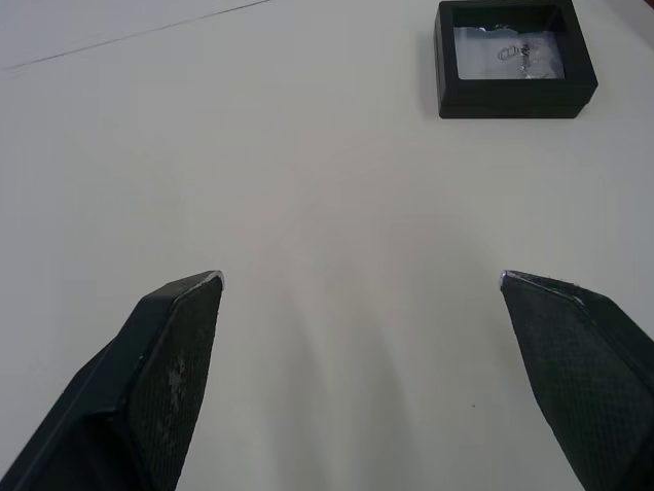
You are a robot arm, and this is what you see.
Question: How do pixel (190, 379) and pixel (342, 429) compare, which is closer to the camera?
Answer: That's pixel (190, 379).

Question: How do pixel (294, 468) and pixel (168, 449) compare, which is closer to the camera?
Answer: That's pixel (168, 449).

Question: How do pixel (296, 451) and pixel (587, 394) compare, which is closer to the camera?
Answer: That's pixel (587, 394).

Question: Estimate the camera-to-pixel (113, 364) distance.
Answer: I'd estimate 6.0 cm.

